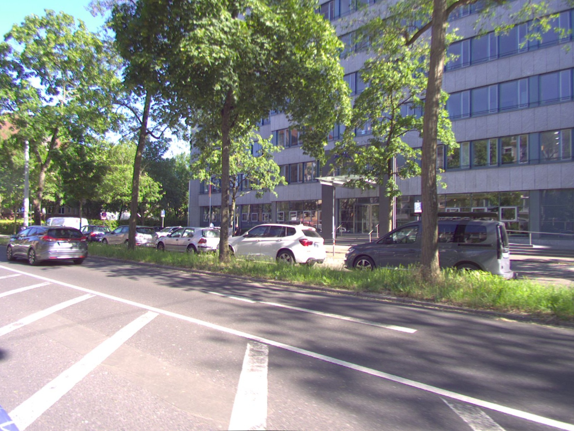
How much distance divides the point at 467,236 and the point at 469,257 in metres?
0.53

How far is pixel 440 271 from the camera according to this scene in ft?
26.4

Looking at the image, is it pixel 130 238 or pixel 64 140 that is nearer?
pixel 130 238

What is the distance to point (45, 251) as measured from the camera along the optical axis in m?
11.3

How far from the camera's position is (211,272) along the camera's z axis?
11177 mm

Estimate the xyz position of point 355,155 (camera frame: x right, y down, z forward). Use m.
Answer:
(4.46, -3.84, 23.86)

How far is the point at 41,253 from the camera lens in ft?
38.7

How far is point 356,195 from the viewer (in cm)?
3263

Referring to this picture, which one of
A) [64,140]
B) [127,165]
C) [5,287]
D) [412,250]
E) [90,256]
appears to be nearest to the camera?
[5,287]

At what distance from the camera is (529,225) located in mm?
25246

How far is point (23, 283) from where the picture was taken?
325 inches

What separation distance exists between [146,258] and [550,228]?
25.1 metres

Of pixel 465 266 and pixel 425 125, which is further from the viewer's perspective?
pixel 465 266

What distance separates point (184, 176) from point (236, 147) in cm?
3297

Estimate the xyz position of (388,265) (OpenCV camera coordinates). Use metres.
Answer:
(2.86, 1.37, 10.45)

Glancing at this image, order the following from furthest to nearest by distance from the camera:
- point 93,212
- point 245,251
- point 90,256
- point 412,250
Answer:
point 93,212, point 245,251, point 90,256, point 412,250

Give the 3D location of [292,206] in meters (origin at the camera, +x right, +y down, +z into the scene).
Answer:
(0.53, -1.01, 40.77)

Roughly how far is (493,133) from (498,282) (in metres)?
22.2

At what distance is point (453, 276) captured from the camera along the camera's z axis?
335 inches

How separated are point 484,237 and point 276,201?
97.3 ft

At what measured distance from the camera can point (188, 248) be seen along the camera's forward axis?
15.9 m

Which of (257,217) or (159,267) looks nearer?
(159,267)

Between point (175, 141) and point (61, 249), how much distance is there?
10.1m
